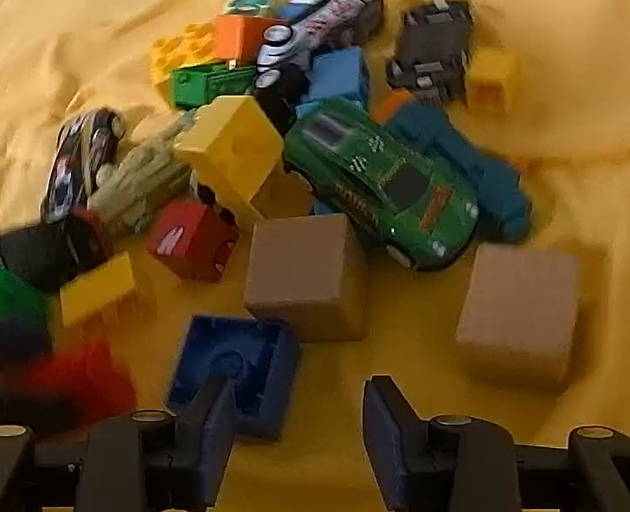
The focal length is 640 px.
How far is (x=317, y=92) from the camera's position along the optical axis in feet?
0.785

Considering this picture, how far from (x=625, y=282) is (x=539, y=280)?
35mm

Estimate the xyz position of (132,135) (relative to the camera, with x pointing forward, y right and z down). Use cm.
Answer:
(28.4, -8.3, -5.5)

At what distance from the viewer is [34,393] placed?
0.592ft

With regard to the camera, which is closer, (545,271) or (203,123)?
(545,271)

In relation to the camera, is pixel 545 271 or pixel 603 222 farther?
pixel 603 222

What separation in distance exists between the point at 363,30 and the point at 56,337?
176 mm

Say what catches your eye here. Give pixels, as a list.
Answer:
- upturned blue brick (234, 364)

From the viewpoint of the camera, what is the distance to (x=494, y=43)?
243 millimetres

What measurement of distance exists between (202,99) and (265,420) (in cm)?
13.1

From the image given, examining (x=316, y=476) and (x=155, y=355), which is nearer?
(x=316, y=476)

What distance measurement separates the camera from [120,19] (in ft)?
1.096

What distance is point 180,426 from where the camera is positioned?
0.107m

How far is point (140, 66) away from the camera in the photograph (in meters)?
0.305

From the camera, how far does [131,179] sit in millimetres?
250

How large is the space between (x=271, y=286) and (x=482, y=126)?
0.313 ft

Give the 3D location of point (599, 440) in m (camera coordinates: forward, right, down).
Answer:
(0.090, 0.044, 0.028)

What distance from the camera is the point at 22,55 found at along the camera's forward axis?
341mm
